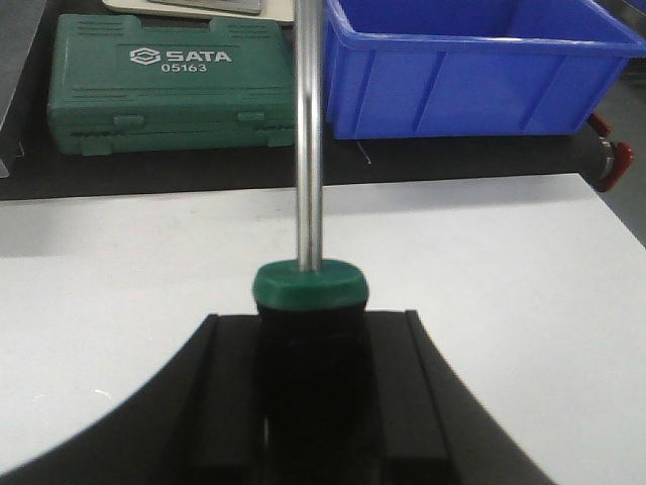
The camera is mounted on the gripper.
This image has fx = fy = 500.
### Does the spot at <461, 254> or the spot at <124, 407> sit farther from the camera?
spot at <461, 254>

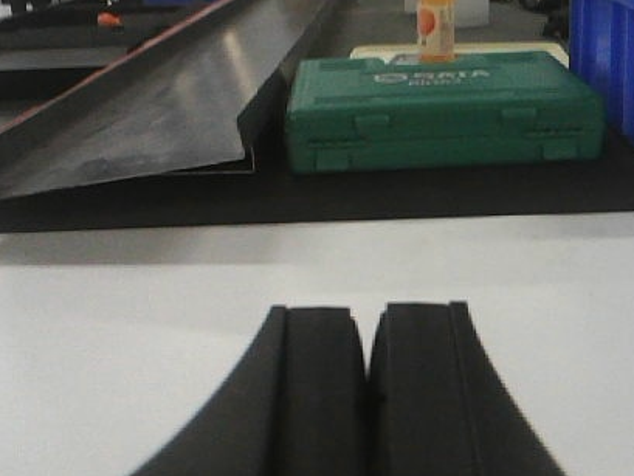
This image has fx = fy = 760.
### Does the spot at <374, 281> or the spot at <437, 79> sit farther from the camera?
spot at <437, 79>

